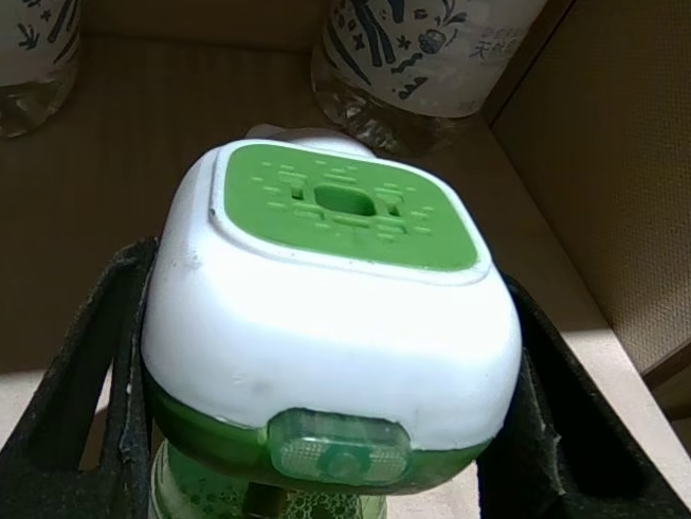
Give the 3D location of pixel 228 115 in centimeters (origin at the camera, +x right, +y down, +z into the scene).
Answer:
(-4.6, -5.5, 26.2)

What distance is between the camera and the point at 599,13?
0.269 meters

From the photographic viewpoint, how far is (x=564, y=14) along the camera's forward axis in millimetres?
284

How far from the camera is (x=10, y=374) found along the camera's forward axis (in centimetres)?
16.6

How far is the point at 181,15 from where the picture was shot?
27.1cm

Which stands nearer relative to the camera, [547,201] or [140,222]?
[140,222]

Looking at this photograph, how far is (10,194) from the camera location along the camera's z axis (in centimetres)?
20.3

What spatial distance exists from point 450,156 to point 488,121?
32 mm

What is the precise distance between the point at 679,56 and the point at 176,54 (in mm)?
181

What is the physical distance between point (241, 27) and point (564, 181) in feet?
0.474

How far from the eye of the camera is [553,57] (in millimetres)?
289

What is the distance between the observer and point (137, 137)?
23.7cm

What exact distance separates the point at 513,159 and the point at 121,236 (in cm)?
18.0

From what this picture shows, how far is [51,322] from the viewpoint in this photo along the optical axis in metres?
0.180

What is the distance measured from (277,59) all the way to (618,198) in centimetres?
14.6

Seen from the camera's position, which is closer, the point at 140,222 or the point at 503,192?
the point at 140,222

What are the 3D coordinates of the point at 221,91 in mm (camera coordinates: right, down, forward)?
(-50, -66, 269)

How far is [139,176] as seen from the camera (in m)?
0.226

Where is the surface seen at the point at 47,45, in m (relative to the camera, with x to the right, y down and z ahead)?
(-0.092, -0.066, 0.203)

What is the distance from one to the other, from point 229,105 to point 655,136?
0.498 ft
